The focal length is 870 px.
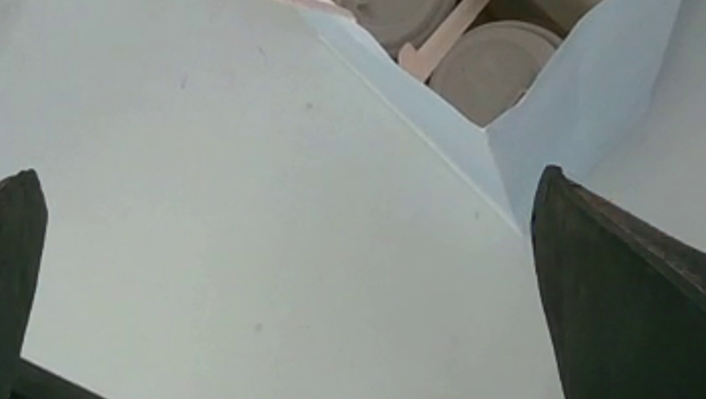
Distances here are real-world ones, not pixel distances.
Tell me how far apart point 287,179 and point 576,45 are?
32.6cm

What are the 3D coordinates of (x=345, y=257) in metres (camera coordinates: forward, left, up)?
(0.610, 0.006, -0.039)

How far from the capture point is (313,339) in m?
0.606

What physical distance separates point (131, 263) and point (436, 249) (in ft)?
0.746

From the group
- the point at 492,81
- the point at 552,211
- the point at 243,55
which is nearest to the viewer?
the point at 552,211

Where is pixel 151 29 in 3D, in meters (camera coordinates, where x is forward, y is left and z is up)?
(0.679, 0.163, 0.137)

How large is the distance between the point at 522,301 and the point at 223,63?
28.0 cm

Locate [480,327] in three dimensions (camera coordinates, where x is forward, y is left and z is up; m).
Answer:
(0.581, -0.081, -0.081)

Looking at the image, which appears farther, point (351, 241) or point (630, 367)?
point (351, 241)

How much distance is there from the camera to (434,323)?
0.589 metres

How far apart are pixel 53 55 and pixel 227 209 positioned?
21.0 cm

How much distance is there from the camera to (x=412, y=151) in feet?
2.007

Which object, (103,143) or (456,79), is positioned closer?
(456,79)

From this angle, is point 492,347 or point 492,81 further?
point 492,347

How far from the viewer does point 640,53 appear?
42.8cm

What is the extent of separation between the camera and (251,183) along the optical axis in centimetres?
63.5

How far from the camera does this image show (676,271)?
0.103m

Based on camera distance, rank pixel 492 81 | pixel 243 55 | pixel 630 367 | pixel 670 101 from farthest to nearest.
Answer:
pixel 243 55
pixel 670 101
pixel 492 81
pixel 630 367

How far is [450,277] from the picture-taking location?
0.591 m

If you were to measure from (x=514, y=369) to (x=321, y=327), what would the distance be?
12.9 centimetres

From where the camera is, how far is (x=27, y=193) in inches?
5.34

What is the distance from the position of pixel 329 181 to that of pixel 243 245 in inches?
3.06

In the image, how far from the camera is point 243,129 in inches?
25.38
